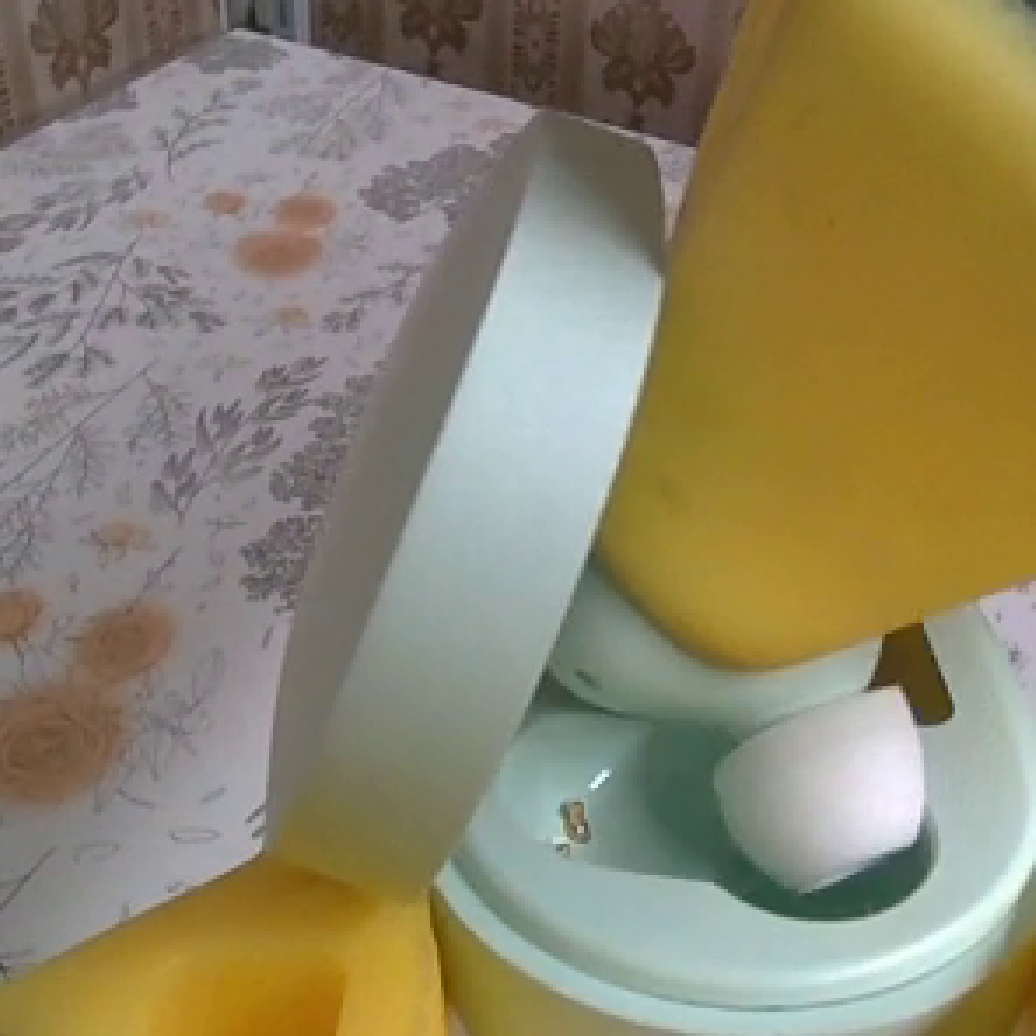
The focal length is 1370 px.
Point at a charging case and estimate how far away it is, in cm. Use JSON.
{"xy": [719, 1027], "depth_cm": 6.6}
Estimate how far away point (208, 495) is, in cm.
48.8
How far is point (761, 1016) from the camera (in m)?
0.067
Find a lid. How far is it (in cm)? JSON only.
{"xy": [477, 474], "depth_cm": 5.9}
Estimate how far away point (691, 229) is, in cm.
6.6
